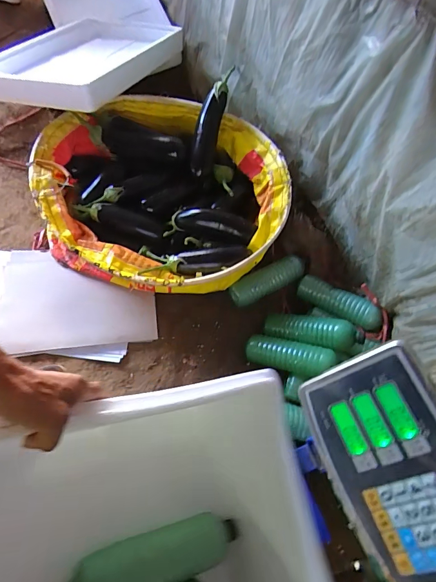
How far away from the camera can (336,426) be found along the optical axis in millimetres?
437

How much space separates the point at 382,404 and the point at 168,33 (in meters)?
1.213

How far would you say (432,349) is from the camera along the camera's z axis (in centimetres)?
74.5

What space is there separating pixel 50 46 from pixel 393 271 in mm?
1075

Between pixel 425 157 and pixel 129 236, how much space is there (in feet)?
2.197

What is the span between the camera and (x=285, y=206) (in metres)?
0.891

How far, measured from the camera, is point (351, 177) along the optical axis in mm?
819

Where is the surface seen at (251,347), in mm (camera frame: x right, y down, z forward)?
(84, 140, 903)

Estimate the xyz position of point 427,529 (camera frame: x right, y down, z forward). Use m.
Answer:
(0.214, 0.244, 0.371)

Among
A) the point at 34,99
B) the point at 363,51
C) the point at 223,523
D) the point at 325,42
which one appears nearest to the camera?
the point at 223,523

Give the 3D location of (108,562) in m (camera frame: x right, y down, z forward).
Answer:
(-0.144, 0.356, 0.476)

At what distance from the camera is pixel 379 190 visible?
75.0 cm

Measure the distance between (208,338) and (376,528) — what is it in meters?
0.599

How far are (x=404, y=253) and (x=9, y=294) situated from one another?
2.991 ft

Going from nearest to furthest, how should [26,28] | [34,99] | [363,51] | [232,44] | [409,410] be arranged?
[409,410] → [363,51] → [34,99] → [232,44] → [26,28]

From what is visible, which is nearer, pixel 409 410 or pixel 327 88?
pixel 409 410

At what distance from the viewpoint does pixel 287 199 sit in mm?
900

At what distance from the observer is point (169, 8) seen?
4.037ft

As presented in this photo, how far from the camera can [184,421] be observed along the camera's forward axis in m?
0.591

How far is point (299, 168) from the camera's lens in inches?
39.74

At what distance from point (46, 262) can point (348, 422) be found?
2.697 feet

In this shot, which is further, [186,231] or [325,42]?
[186,231]
